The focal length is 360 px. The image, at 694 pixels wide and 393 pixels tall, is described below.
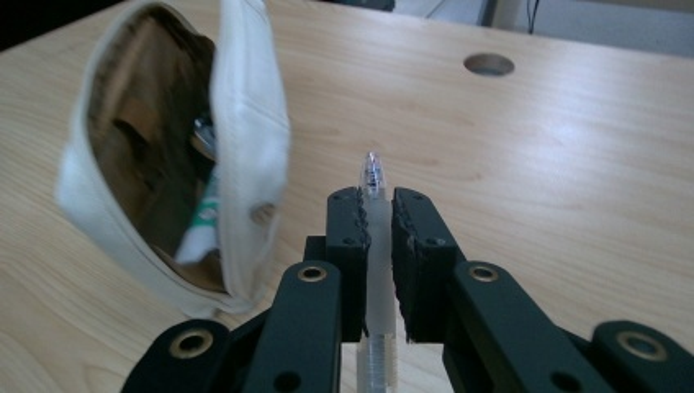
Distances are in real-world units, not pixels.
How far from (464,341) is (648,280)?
193 mm

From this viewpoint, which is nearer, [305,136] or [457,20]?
[305,136]

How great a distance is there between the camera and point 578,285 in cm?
19.6

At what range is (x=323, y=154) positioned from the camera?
28.2 cm

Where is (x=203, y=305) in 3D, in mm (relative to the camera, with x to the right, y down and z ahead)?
(-73, 56, 182)

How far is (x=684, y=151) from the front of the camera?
0.262 metres

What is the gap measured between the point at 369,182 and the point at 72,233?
0.237 m

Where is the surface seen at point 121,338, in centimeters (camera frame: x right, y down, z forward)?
(-12.1, 7.7, 19.1)

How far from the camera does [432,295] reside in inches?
2.99

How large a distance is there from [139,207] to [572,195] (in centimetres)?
26.1

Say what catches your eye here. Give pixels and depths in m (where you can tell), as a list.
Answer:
- pencil case (164,154): 0.210 m
- clear pen (375,246)
- wooden counter (573,148): 0.270 m

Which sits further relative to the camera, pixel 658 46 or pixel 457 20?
pixel 457 20

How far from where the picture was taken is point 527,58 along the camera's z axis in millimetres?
364

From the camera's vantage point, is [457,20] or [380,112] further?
[457,20]

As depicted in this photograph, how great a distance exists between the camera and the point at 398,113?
312 mm

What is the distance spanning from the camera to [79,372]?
180 millimetres

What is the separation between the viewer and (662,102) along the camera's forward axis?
30.2cm
